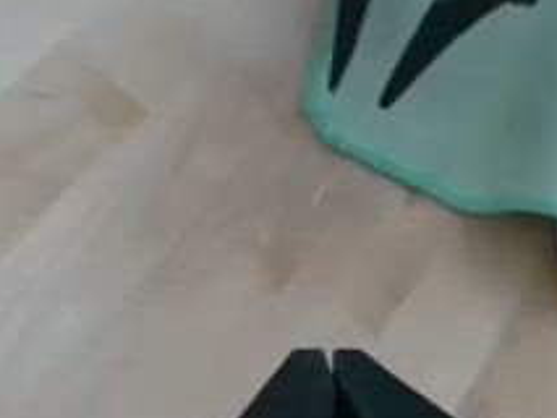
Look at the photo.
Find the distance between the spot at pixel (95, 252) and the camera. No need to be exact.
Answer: 0.34 m.
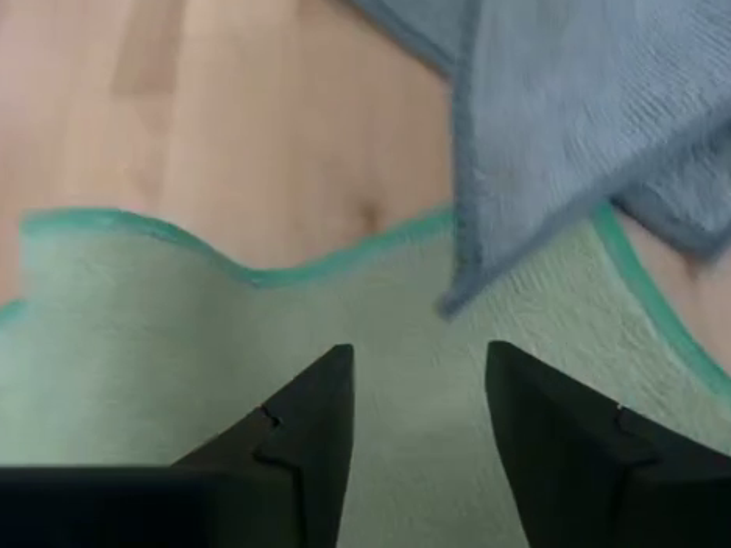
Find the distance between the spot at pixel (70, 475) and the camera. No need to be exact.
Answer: 0.03 m.
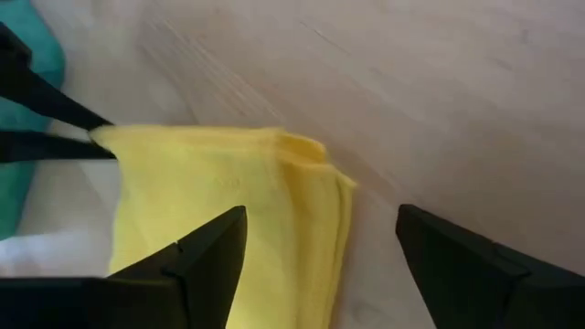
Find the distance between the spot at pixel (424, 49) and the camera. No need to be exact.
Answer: 0.10 m.
